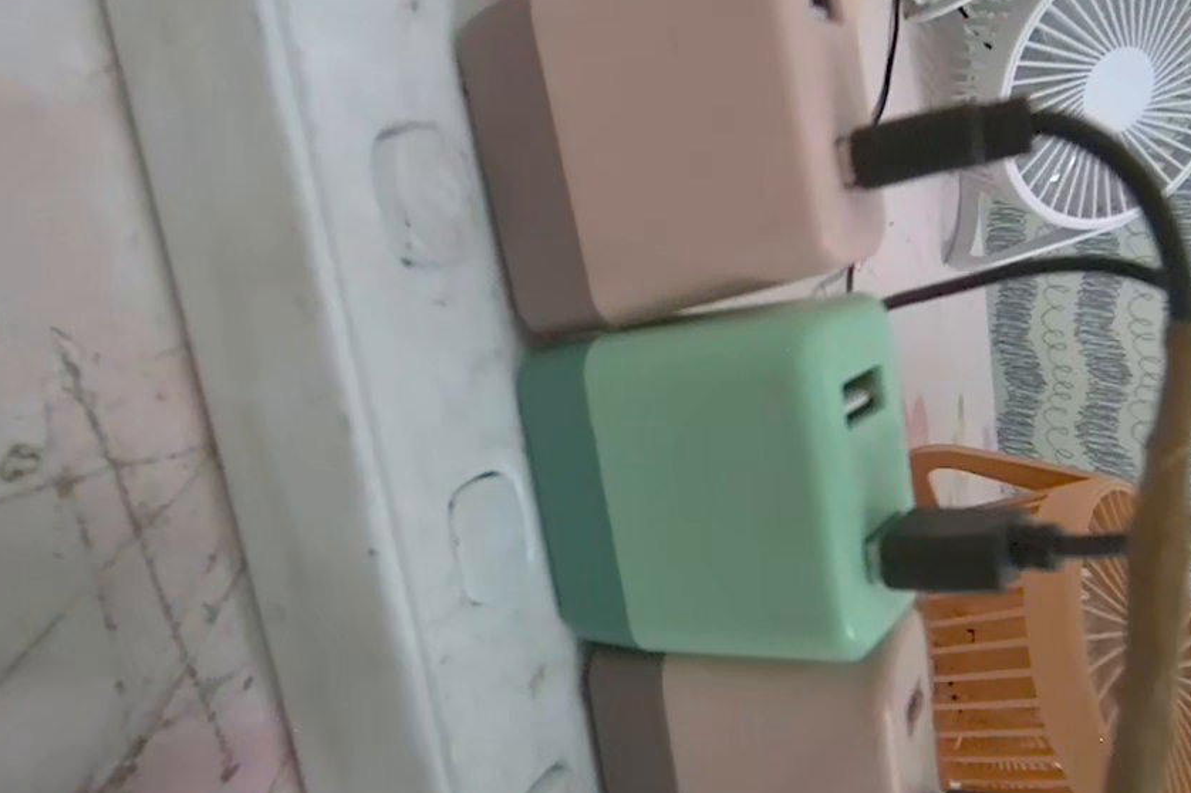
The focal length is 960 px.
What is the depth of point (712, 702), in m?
0.138
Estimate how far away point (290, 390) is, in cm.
11.3
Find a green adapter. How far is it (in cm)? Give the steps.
Location: (711, 431)
Edge pixels: (543, 524), (907, 469)
Size in the image = √((907 − 543)² + (524 − 469)²) = 368 px
True size ≈ 5.0 cm
Distance from the camera = focal length × true size ÷ size in the image = 960 × 5.0 ÷ 368 = 13.0 cm
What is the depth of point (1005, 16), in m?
0.476
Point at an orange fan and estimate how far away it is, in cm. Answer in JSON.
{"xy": [1033, 644], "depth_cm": 33.9}
